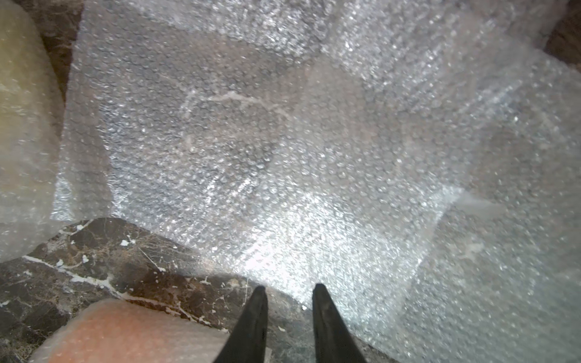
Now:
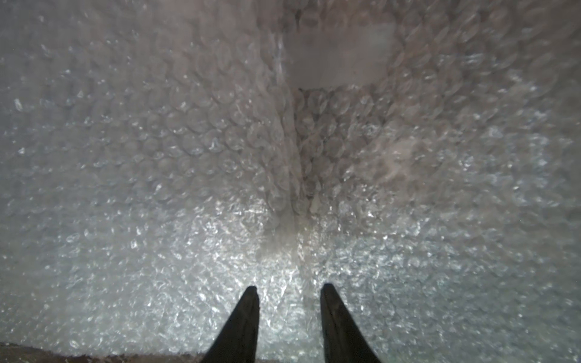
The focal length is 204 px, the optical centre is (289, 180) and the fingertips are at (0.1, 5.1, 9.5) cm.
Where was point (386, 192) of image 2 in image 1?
[460, 263]
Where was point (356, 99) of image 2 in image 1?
[467, 218]
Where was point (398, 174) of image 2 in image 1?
[469, 257]
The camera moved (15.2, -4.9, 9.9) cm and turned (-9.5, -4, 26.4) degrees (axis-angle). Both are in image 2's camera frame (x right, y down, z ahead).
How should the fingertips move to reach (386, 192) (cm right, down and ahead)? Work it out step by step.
In image 1: (460, 263)
Lens distortion: small
Without the rotation = (460, 263) rotated by (9.5, 4, -26.4) degrees = (494, 141)
Parallax in x = 494 - 386 = 108 px
Pixels from centre = 494 - 289 = 205 px
Depth = (focal length × move right - pixels from centre × move ahead) / parallax = (204 × 15.2 - 205 × 9.9) / 108 = (3100.8 - 2029.5) / 108 = 1071.3 / 108 = 9.9 cm
Right of the camera = (x - centre x) × depth / focal length = (386 - 289) × 9.9 / 204 = 4.7 cm
Down from the camera = (y - centre y) × depth / focal length = (192 - 180) × 9.9 / 204 = 0.6 cm
Offset = (right, down, depth) - fingertips = (4.7, 0.6, 9.9) - (0.1, 5.1, 9.5) = (4.6, -4.5, 0.4) cm
Would the fingertips close on that exact spot? no
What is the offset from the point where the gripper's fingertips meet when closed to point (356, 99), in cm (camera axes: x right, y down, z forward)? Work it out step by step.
In image 1: (467, 218)
Lens distortion: small
Without the rotation = (467, 218) rotated by (9.5, 4, -26.4) degrees = (487, 93)
Parallax in x = 487 - 356 = 131 px
Pixels from centre = 487 - 289 = 198 px
Depth = (focal length × move right - pixels from centre × move ahead) / parallax = (204 × 15.2 - 198 × 9.9) / 131 = (3100.8 - 1960.2) / 131 = 1140.6 / 131 = 8.7 cm
Right of the camera ≈ 2.9 cm
Down from the camera ≈ -3.2 cm
Offset = (right, down, depth) - fingertips = (2.9, -3.2, 8.7) - (0.1, 5.1, 9.5) = (2.8, -8.3, -0.8) cm
Would the fingertips close on that exact spot? no
